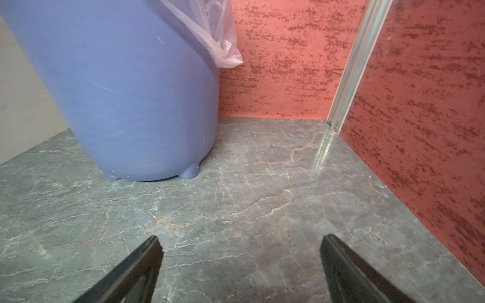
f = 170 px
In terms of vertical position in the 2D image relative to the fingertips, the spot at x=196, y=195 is further up.
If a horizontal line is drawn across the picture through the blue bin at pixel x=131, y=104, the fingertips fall below it.
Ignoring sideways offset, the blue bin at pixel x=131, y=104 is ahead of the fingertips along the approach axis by 11 centimetres.
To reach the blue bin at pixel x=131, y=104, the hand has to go left.
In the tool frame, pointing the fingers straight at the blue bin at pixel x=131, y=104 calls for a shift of 11 centimetres left and 5 centimetres up.
